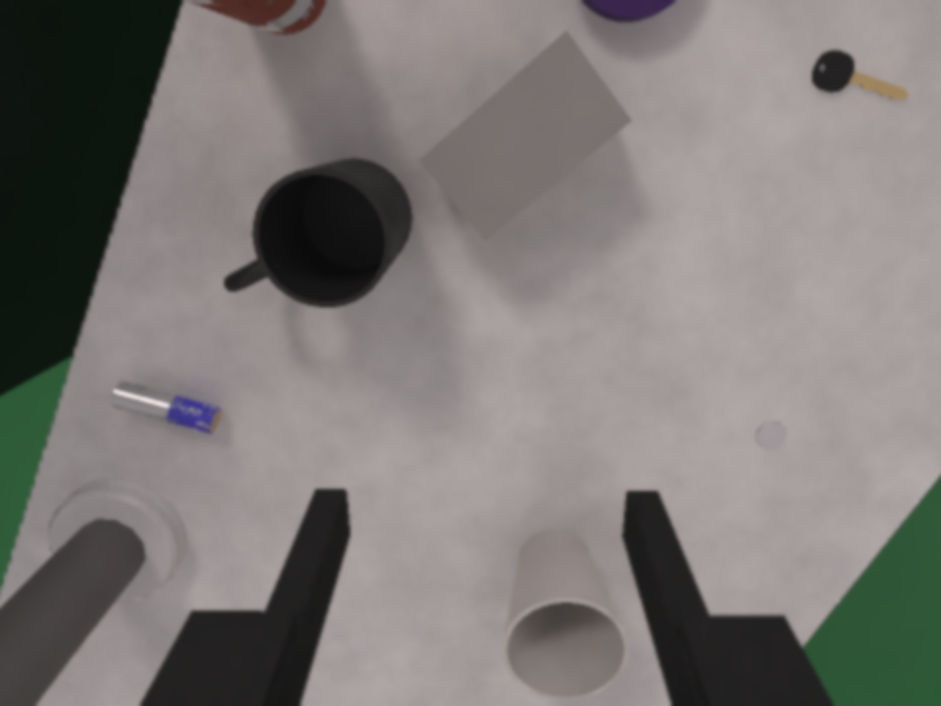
To reach point (355, 644), the hand has to go left.
Aligning the TCP with point (667, 436) requires a shift to the right.
Reaching the mug seen at (328, 232) means the fingers travel 3.8 inches to the left, 0.2 inches up and 11.1 inches forward.
To touch the block seen at (526, 136), the robot must shift its gripper 0.8 inches to the right, 2.5 inches up and 9.2 inches forward.
Relative to my fingers, the key seen at (845, 75) is on my right.
